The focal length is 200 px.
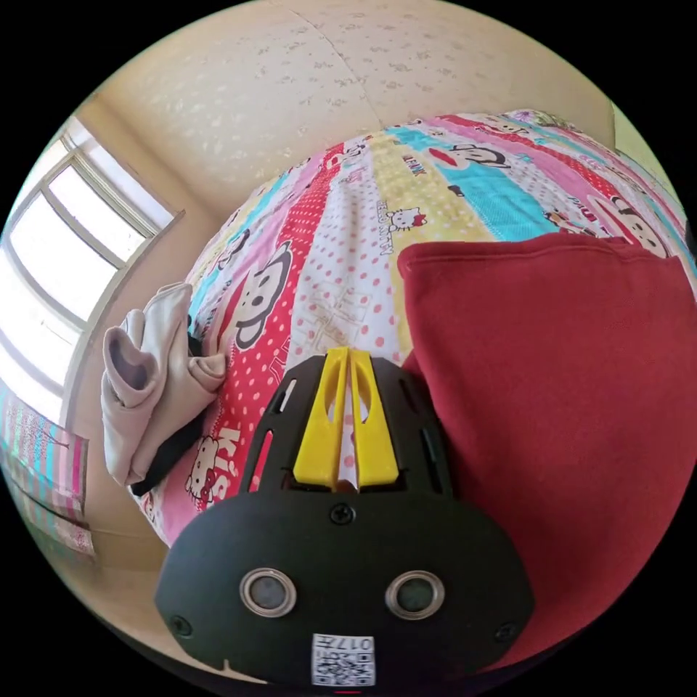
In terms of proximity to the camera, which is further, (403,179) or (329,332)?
(403,179)

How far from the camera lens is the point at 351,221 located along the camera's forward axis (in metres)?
0.29

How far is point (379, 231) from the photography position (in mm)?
252

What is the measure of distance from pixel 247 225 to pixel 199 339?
556 mm

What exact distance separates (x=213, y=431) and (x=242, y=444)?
0.08 metres

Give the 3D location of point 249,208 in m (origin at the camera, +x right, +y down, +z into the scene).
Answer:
(-0.538, -0.784, 0.836)

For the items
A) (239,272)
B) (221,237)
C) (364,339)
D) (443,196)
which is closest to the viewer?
(364,339)

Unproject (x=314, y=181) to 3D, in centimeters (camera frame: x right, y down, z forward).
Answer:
(-13.3, -64.0, 57.7)

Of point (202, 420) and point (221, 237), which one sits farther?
point (221, 237)

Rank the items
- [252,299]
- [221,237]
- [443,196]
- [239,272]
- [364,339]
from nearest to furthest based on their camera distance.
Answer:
[364,339] < [443,196] < [252,299] < [239,272] < [221,237]

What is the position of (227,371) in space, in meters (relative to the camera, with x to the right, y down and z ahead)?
(-0.184, 0.020, 0.273)

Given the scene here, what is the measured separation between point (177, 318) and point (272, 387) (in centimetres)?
26.3

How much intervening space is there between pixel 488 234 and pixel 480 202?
9.3 centimetres

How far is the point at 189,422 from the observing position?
0.798 ft

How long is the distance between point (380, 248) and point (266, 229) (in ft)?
1.49

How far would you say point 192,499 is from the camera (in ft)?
0.61

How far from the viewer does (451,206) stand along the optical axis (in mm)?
229

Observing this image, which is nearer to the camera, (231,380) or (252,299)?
(231,380)

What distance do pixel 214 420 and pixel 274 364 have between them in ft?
0.45

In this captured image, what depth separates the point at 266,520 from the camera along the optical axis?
4.3 centimetres

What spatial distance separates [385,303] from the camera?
19.3 cm

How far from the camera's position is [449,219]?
0.22 m

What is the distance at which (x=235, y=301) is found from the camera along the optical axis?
363 millimetres
